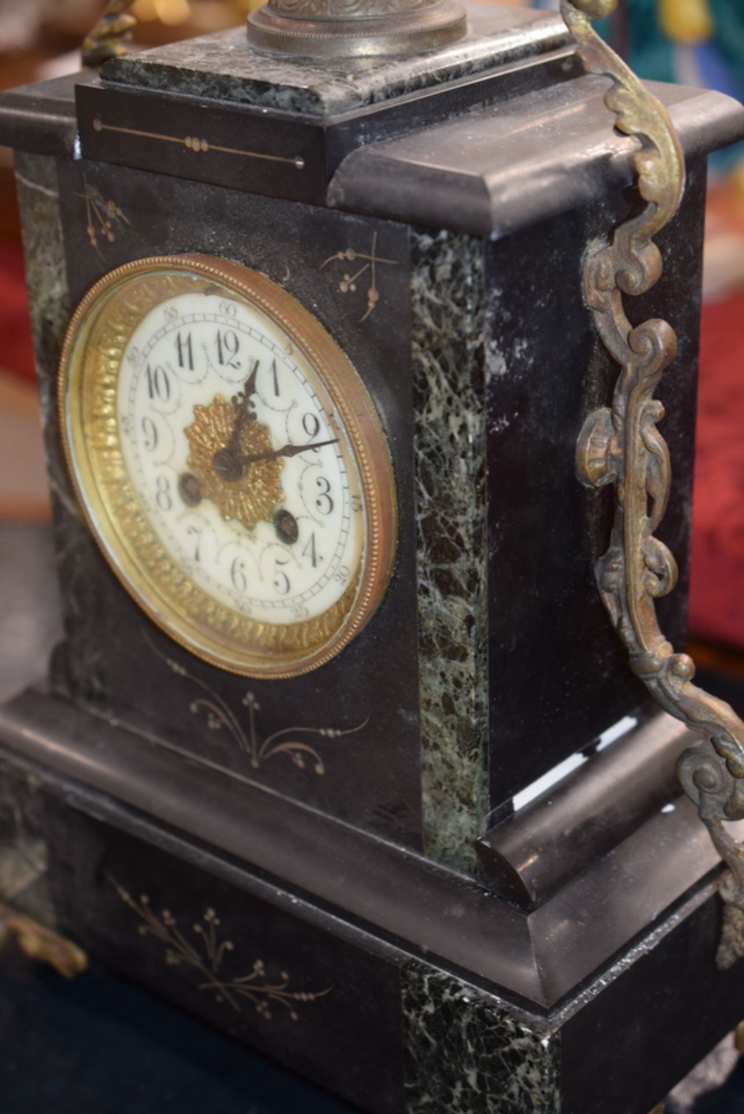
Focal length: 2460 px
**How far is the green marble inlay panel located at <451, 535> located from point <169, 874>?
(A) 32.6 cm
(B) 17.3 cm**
(B) 17.3 cm

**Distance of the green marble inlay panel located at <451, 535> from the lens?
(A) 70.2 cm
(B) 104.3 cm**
(A) 70.2 cm

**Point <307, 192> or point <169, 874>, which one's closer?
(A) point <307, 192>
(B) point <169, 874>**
(A) point <307, 192>

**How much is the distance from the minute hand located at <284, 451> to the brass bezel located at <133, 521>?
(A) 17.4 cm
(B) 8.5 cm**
(B) 8.5 cm

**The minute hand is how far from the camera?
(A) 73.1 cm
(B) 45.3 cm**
(A) 73.1 cm

